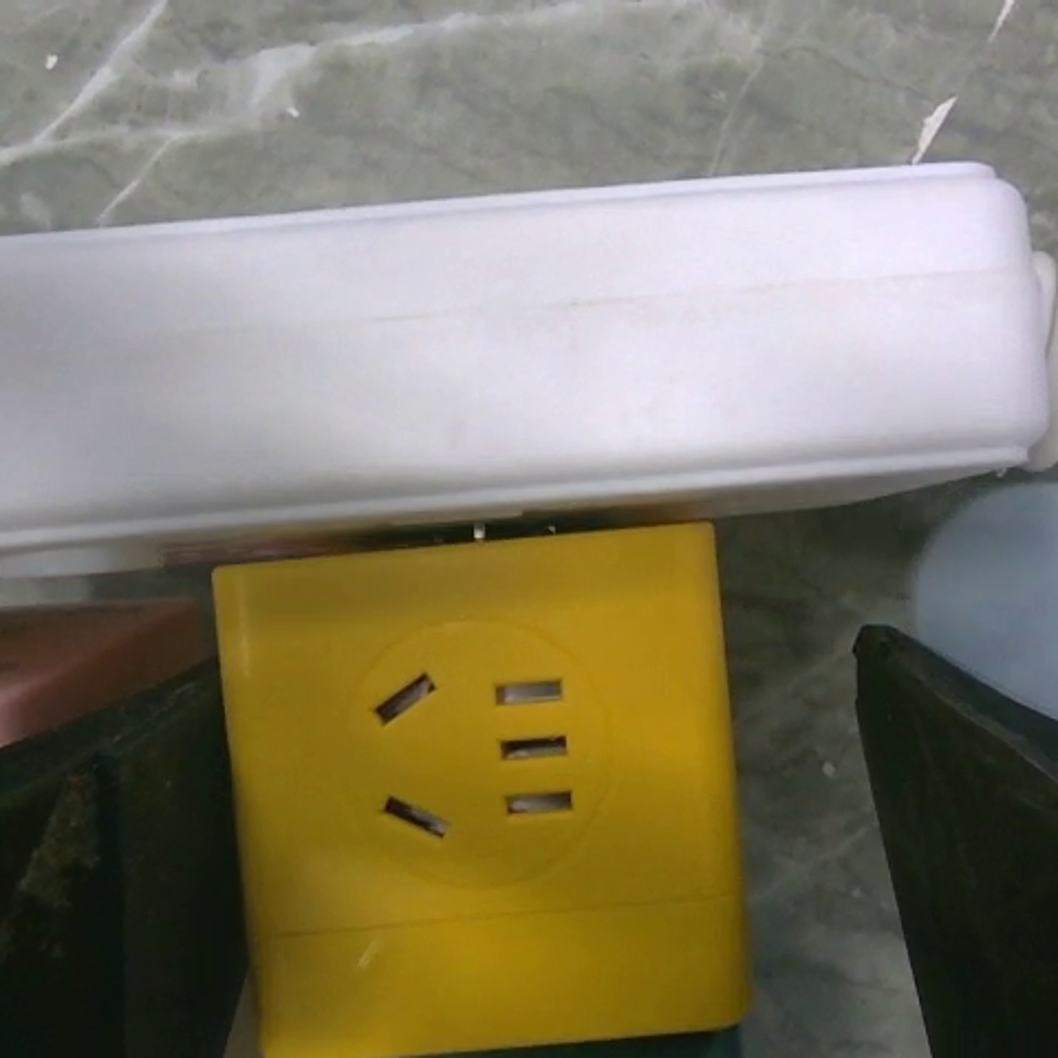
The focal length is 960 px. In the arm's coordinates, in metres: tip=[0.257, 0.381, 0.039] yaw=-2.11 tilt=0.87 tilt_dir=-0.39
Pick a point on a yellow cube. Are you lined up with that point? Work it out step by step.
Yellow cube: pixel (481, 710)
Going straight down, the gripper lands at: (582, 644)
Error right in the picture ≈ -0.001 m
Error up in the picture ≈ -0.002 m
Picture right, in the arm's axes = (cos(yaw), sin(yaw)) = (cos(-2.11), sin(-2.11)) = (-0.513, -0.858)
Picture up, in the arm's axes = (-sin(yaw), cos(yaw)) = (0.858, -0.513)
Move = error right × picture right + error up × picture up = -0.001 × (-0.513, -0.858) + (-0.002) × (0.858, -0.513) = (-0.001, 0.002) m
Goal = tip + move = (0.257, 0.381) + (-0.001, 0.002) = (0.256, 0.383) m
Distance to move = √((-0.001)² + 0.002²) = 0.002 m
Lined up (within 0.02 m)? 0.002 < 0.02, so yes
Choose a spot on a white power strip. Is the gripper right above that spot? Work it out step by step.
White power strip: pixel (27, 406)
Going straight down, the gripper lands at: (582, 644)
Error right in the picture ≈ -0.039 m
Error up in the picture ≈ 0.030 m
Picture right, in the arm's axes = (cos(yaw), sin(yaw)) = (cos(-2.11), sin(-2.11)) = (-0.513, -0.858)
Picture up, in the arm's axes = (-sin(yaw), cos(yaw)) = (0.858, -0.513)
Move = error right × picture right + error up × picture up = -0.039 × (-0.513, -0.858) + 0.030 × (0.858, -0.513) = (0.046, 0.018) m
Goal = tip + move = (0.257, 0.381) + (0.046, 0.018) = (0.303, 0.399) m
Distance to move = √(0.046² + 0.018²) = 0.049 m
Lined up (within 0.02 m)? 0.049 ≥ 0.02, so no
